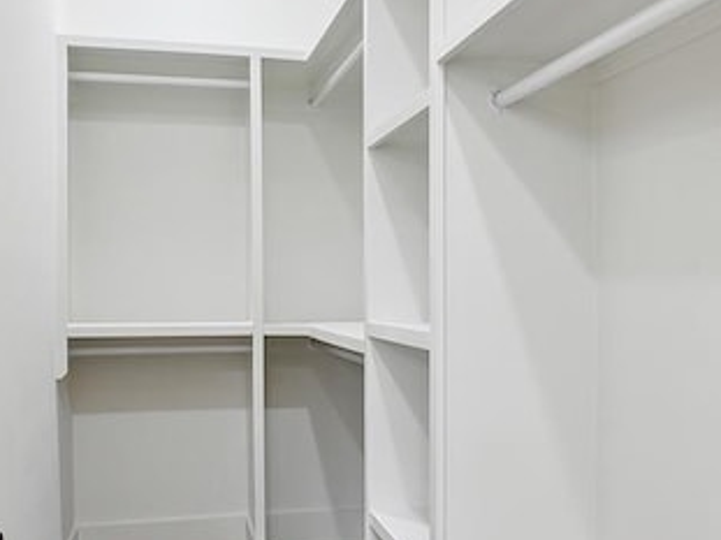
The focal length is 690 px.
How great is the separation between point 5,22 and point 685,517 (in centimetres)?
174

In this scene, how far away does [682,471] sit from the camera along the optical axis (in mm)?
1179

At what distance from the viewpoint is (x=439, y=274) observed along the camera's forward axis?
136 cm

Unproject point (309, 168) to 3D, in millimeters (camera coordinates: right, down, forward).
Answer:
(-223, -434, 2942)

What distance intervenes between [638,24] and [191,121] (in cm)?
220

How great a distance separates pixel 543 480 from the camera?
54.6 inches

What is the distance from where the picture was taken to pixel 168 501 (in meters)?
2.80

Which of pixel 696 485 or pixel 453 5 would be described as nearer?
pixel 696 485

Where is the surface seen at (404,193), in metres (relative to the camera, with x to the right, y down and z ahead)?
(0.12, -0.21, 1.88)

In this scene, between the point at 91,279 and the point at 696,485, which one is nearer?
the point at 696,485

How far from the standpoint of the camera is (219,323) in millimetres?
2598

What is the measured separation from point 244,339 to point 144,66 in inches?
44.3

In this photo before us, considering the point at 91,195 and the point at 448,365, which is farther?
the point at 91,195

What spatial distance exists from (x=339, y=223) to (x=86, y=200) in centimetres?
104

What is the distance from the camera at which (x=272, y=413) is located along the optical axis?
290 centimetres

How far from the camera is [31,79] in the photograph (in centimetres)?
190

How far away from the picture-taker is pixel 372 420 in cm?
178

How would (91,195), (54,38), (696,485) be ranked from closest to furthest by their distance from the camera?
1. (696,485)
2. (54,38)
3. (91,195)

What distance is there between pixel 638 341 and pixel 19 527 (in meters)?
1.49

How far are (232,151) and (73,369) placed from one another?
3.63 ft

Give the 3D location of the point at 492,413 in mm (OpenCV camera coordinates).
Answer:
(262, 289, 1370)

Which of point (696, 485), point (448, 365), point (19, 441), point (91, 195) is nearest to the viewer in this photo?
point (696, 485)

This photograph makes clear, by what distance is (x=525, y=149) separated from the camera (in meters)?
1.40
